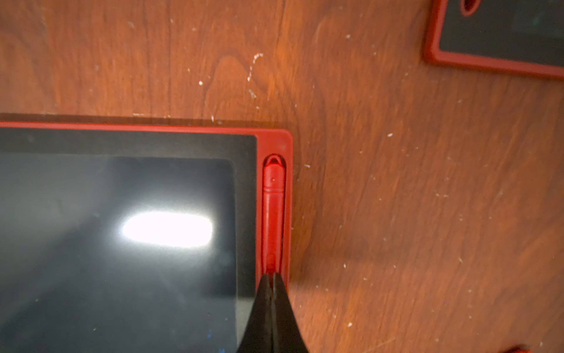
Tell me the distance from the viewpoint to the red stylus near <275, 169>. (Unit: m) 0.083
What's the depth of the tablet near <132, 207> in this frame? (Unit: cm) 8.7
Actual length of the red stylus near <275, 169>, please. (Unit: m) 0.052
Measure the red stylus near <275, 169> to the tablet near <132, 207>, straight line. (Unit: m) 0.065
